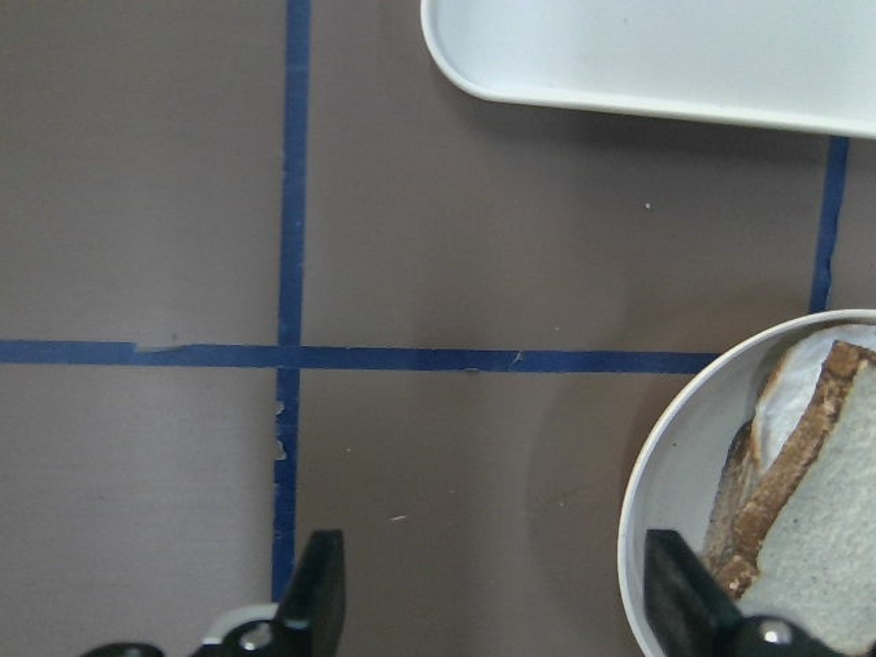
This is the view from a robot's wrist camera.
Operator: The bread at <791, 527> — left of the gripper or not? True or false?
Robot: False
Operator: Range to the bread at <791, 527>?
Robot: 25.9 centimetres
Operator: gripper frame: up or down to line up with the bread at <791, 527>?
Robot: Down
